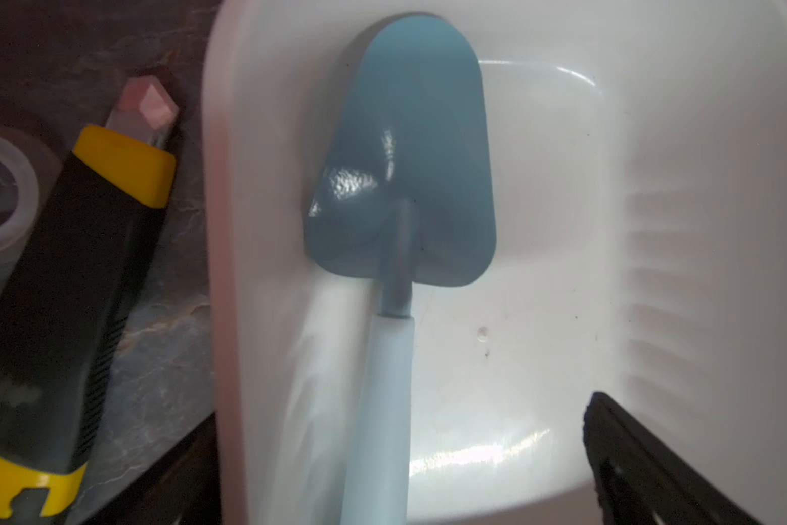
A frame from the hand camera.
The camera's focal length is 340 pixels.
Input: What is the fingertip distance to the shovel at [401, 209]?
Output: From the fingertips, the distance to the shovel at [401, 209] comes to 2.4 in.
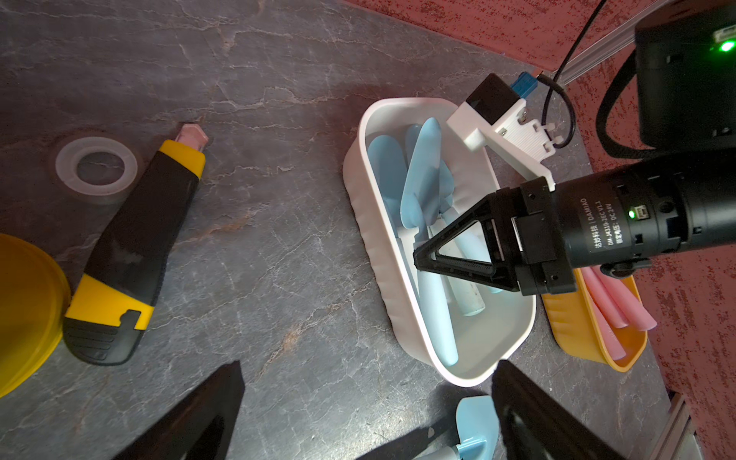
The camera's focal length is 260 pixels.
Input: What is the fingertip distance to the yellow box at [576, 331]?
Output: From the fingertips, the distance to the yellow box at [576, 331] comes to 15.4 in.
